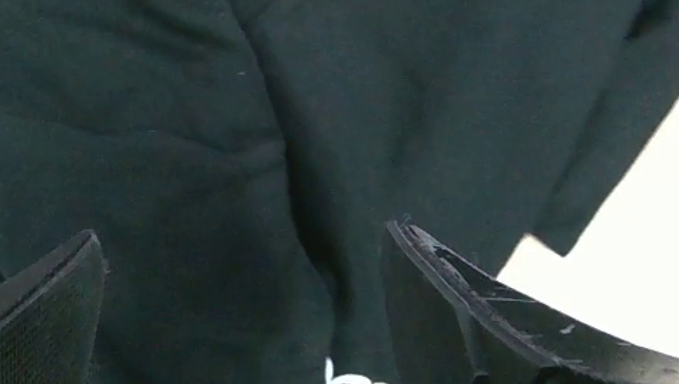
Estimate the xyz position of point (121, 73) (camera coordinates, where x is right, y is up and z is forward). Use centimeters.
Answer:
(-7.7, 4.2, 20.9)

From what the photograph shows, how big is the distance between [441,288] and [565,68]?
15.9 centimetres

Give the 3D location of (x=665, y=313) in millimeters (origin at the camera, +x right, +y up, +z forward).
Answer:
(138, -51, 289)

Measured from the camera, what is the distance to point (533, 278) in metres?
0.27

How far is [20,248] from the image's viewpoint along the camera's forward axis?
0.18 meters

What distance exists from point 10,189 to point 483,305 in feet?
0.49

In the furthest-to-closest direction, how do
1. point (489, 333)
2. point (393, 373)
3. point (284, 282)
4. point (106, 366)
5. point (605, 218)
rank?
point (605, 218)
point (393, 373)
point (284, 282)
point (106, 366)
point (489, 333)

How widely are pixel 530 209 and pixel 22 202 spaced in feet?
0.60

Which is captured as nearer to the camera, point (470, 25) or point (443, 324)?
point (443, 324)

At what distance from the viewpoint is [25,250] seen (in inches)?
7.20

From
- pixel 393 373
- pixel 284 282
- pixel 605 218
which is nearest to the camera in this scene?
pixel 284 282

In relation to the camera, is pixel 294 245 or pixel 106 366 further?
pixel 294 245

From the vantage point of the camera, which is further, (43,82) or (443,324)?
(43,82)

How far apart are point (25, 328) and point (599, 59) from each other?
22.8 cm

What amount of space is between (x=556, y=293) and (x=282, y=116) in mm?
141

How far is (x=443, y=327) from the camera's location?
108mm

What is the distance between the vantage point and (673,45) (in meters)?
0.28

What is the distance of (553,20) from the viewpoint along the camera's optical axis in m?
0.23

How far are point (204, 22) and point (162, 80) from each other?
27mm

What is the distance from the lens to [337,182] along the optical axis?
21.2cm

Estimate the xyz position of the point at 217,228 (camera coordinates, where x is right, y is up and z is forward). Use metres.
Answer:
(-0.042, -0.012, 0.209)

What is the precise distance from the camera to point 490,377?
0.09 metres

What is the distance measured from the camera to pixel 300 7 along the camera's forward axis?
0.23 metres
